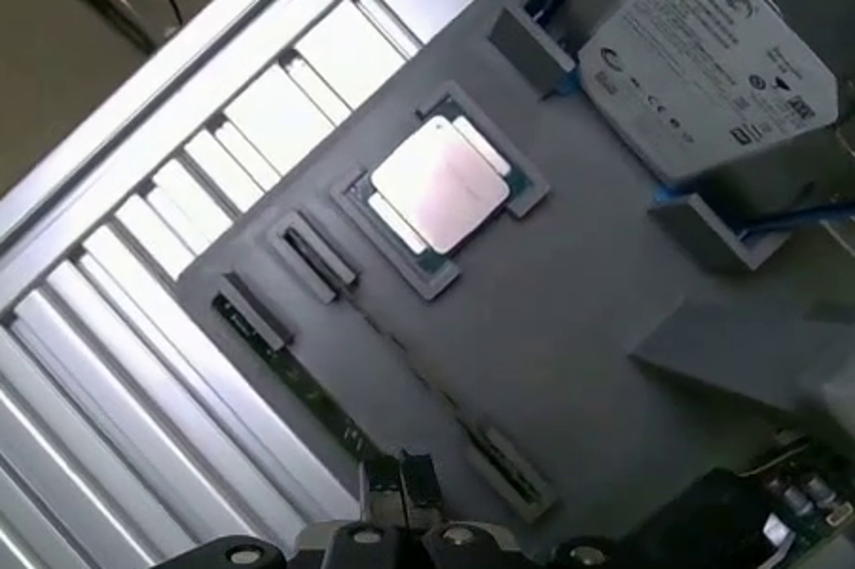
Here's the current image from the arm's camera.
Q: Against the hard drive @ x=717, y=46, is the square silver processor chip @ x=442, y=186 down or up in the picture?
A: down
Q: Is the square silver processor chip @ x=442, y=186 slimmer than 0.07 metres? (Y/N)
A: Y
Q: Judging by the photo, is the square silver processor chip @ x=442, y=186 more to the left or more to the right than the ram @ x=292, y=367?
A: right
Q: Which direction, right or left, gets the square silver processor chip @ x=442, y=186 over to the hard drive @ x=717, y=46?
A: right
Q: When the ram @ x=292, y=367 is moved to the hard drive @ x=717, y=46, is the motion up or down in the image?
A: up
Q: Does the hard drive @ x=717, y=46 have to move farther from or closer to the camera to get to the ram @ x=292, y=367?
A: farther
